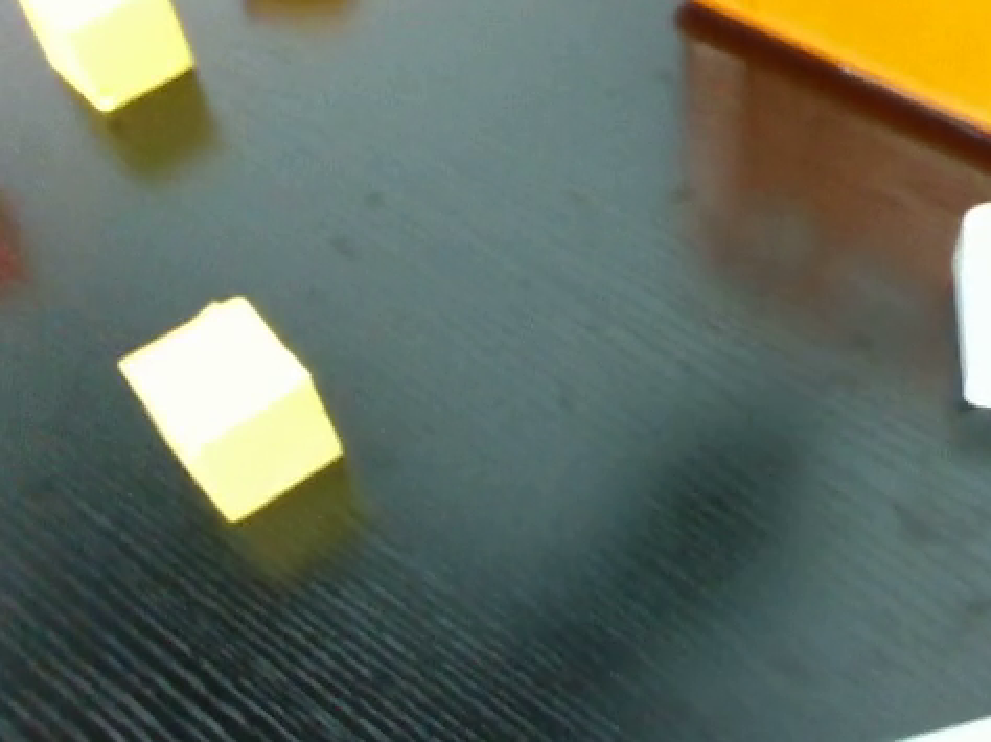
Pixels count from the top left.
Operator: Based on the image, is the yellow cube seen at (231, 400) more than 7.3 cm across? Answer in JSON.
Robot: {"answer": false}
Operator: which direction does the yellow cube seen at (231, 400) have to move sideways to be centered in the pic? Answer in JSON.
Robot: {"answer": "right"}
